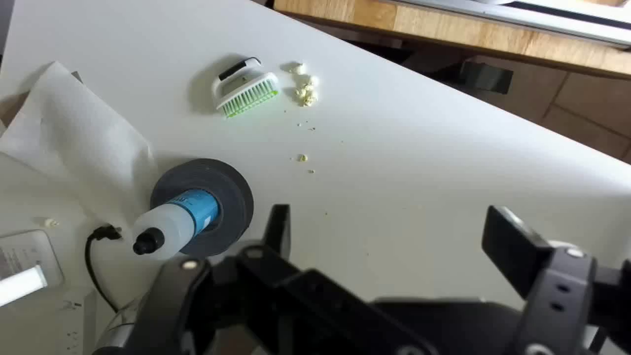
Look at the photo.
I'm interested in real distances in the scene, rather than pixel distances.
How far from the point at (204, 62) is the point at (497, 297)?
Answer: That's roughly 61.8cm.
Say whether the brush at (246, 89) is located less than 30cm from the camera that shot this.
Answer: No.
How far is the point at (503, 286) from the point at (8, 151)?
Answer: They're about 85.9cm apart.
Find the real distance, not the image one, between the point at (177, 324) and the brush at (246, 89).
Answer: Around 49.7cm.
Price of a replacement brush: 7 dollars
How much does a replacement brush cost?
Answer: A replacement brush costs 7 dollars.
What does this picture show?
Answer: A robot gripper is over a white table that holds a small brush, some crumbs, a bottle and a roll of dark tape.
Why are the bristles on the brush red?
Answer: They're green, not red.
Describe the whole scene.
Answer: A white table is seen from above, with the black fingers of a gripper along the bottom of the view. A small brush with green bristles sits near a little pile of pale crumbs, and a bottle with a blue label leans on a dark round roll. A white paper sheet or cloth and a black cable are on the left, and a wooden edge and a tiled floor show at the top right.
